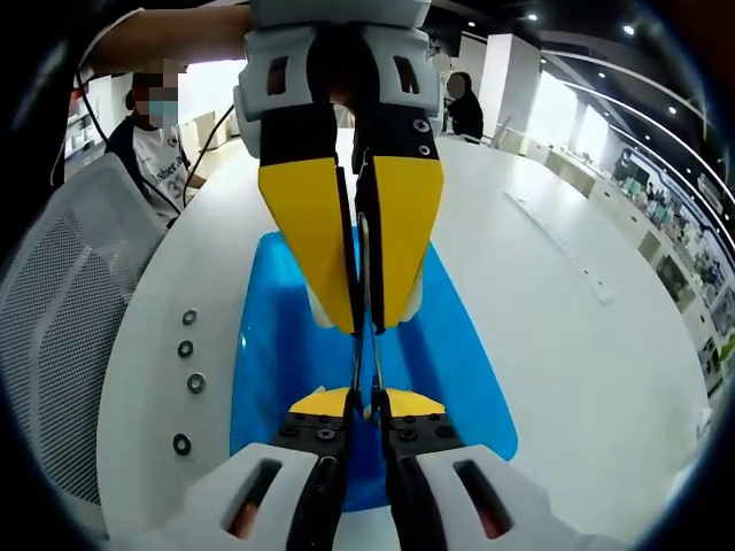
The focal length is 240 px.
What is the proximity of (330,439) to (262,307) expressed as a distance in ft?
0.323

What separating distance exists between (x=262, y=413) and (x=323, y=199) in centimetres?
10.5

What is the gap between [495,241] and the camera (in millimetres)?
277

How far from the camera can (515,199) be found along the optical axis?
1.301 feet

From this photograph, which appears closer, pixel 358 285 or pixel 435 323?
pixel 358 285

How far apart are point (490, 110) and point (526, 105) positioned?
0.739 metres

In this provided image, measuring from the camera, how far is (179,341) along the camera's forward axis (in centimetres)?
14.5

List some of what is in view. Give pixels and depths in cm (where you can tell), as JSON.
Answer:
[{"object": "thin steel tweezers", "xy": [377, 359]}, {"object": "blue bin", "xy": [454, 380], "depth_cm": 12.7}]

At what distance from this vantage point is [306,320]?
17.3cm

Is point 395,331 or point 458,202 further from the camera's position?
point 458,202

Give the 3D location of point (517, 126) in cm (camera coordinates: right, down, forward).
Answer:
(243.0, -253.9, 286.9)

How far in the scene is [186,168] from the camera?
67.8 centimetres

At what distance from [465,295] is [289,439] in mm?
188

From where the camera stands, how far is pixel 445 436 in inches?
2.57

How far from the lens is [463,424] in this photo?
112mm

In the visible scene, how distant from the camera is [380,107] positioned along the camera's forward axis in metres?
0.062

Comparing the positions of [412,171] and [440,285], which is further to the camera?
[440,285]

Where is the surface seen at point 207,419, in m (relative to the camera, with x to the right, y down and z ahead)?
(-0.105, 0.090, 0.111)
